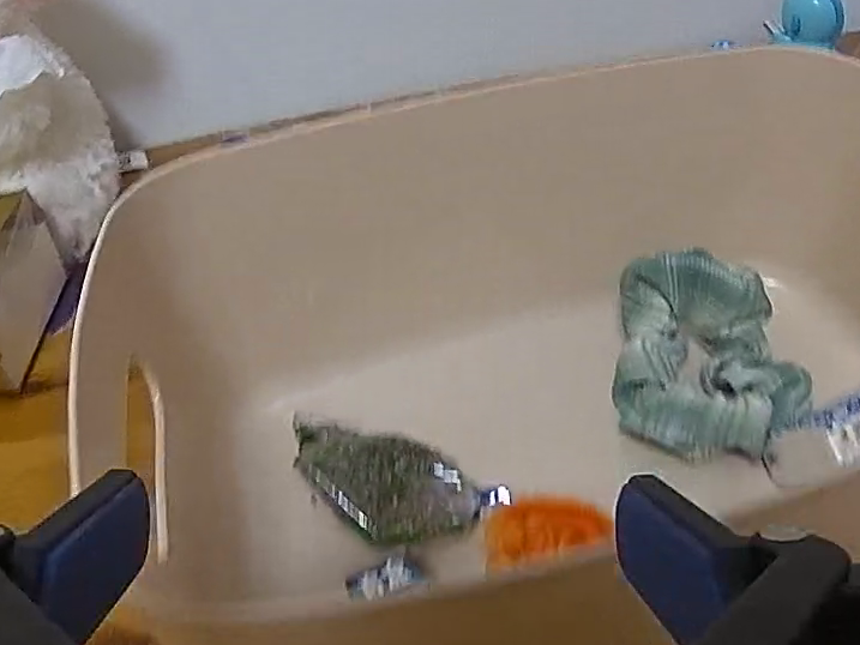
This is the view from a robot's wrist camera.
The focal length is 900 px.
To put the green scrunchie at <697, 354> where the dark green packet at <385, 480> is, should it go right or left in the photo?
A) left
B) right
A
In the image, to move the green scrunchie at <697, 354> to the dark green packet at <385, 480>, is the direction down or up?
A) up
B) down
B
